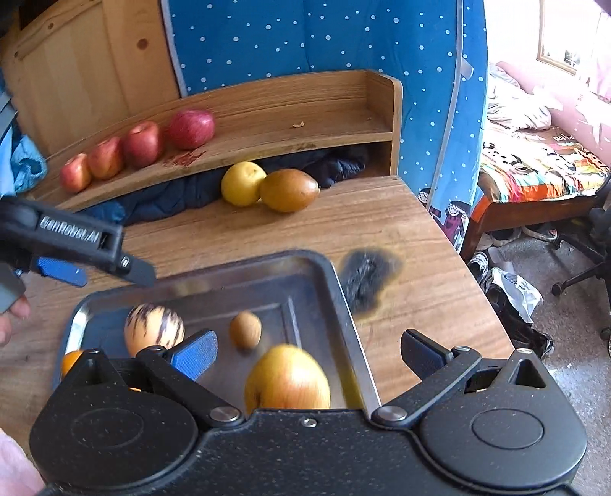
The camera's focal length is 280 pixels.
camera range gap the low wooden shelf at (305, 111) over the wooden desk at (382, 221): 80 mm.
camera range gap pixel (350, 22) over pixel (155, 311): 100 mm.
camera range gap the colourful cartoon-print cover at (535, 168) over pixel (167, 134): 608 mm.
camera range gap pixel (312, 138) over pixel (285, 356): 174 mm.
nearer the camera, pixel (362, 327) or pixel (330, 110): Pixel (362, 327).
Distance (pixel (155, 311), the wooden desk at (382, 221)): 252 mm.
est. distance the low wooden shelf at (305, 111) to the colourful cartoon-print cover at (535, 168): 1236 mm.
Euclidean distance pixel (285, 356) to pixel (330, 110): 382 mm.
